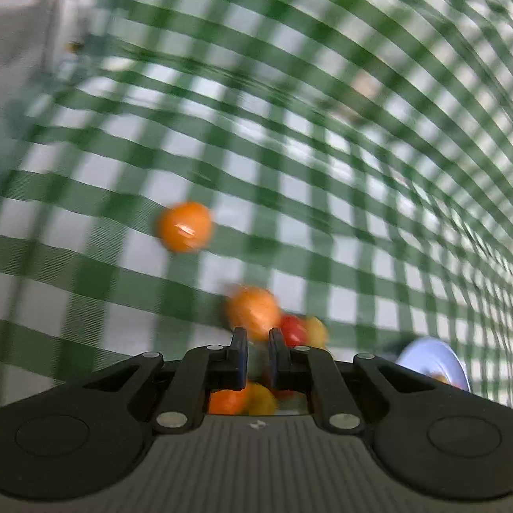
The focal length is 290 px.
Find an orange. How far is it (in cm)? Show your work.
Location: (185, 227)
Endpoints: (158, 232), (211, 222)
Size in pixels = √((211 − 158)² + (232 − 222)²) = 54 px
True size ≈ 3.9 cm
Depth = focal length × true size / size in pixels = 290 × 3.9 / 54 = 20.9 cm
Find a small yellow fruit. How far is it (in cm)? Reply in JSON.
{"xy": [317, 332], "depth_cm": 22.6}
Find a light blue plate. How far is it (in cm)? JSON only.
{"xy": [429, 357], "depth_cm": 28.0}
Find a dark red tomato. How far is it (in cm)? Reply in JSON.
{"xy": [293, 328], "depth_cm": 20.9}
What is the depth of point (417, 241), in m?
0.364
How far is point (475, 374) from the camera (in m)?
0.341
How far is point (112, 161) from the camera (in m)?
0.208
